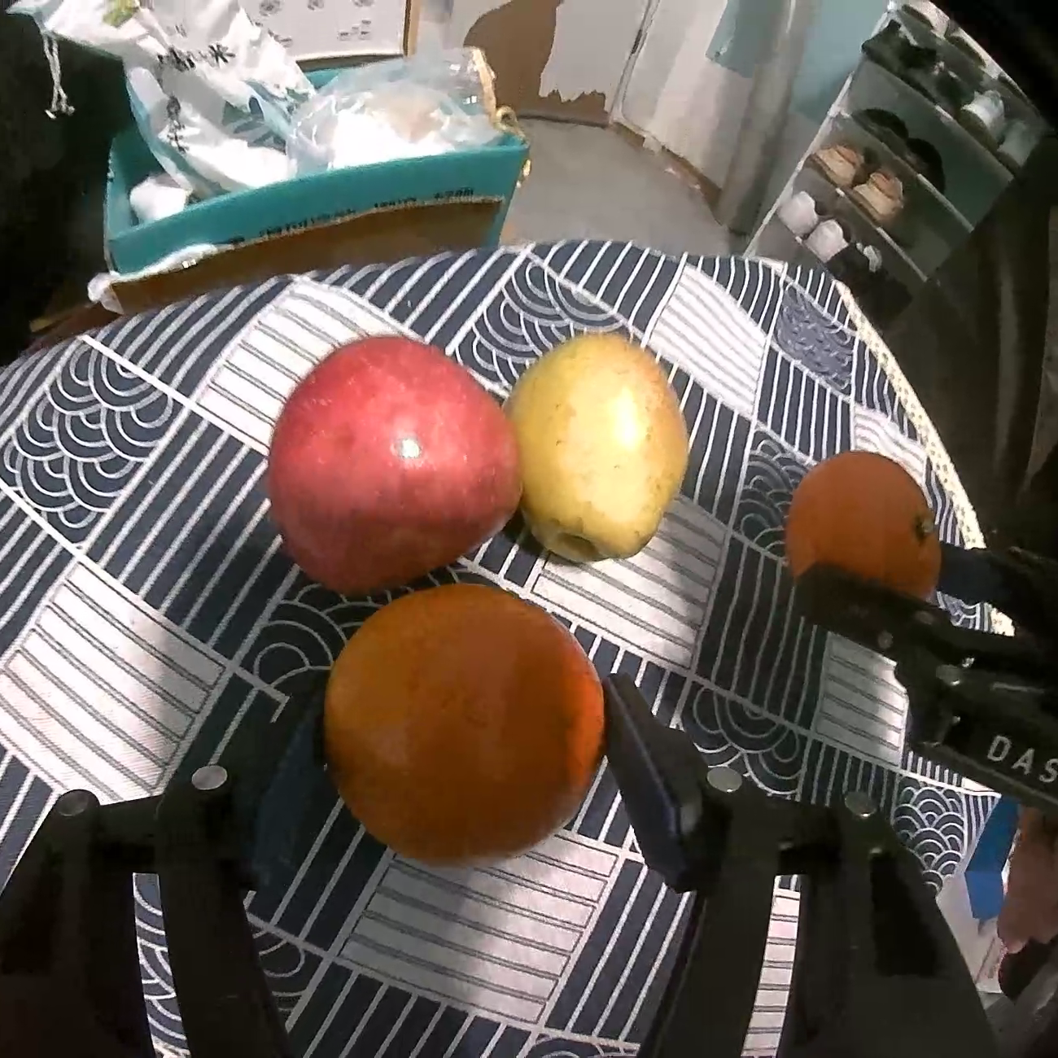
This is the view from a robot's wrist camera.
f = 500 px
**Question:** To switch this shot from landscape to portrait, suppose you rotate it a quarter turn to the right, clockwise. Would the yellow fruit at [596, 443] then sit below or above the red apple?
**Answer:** below

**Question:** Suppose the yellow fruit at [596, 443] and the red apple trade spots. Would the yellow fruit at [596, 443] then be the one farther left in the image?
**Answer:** yes

